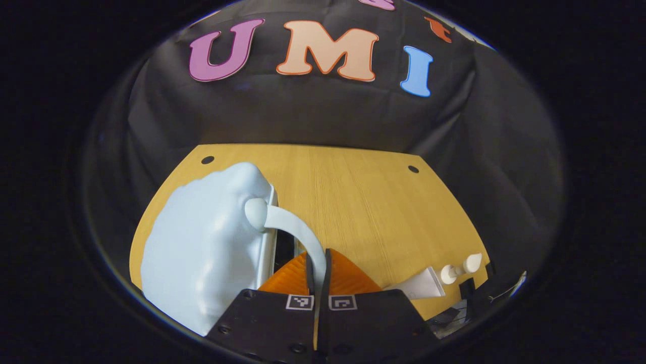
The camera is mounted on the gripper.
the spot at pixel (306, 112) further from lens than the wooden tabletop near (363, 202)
Yep.

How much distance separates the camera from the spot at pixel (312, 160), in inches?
23 inches.

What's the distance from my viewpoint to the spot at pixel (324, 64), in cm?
39 centimetres.

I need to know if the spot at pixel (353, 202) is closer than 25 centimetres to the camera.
Nope.

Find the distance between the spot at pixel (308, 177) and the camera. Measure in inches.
20 inches.

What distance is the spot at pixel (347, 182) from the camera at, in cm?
50 centimetres.

